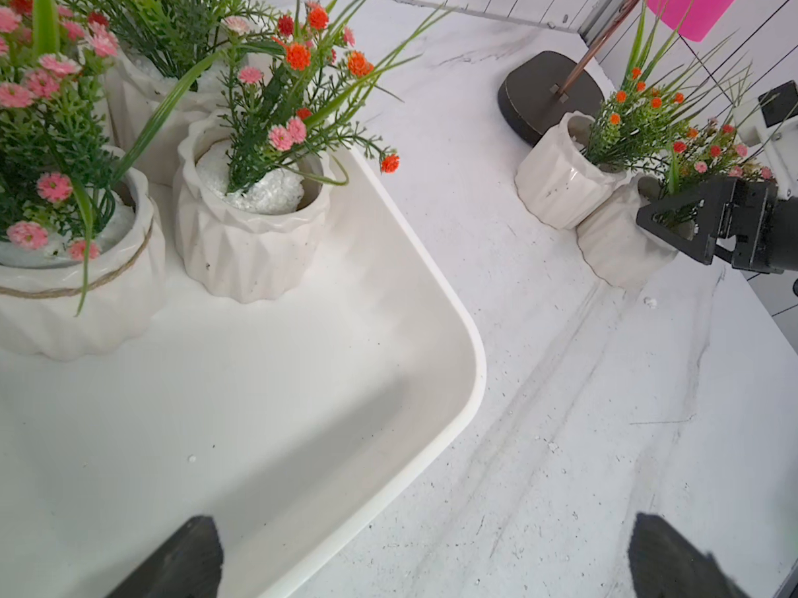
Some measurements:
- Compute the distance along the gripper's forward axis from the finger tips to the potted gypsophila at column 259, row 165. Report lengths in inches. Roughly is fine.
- 6 inches
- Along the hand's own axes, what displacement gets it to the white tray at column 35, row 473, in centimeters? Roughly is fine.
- 18 centimeters left, 8 centimeters down and 9 centimeters forward
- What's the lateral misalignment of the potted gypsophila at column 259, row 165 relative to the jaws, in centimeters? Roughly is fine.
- 8 centimeters left
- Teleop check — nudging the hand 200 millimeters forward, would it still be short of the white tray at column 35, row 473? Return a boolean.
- False
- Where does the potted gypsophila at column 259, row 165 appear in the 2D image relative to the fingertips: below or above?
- Above
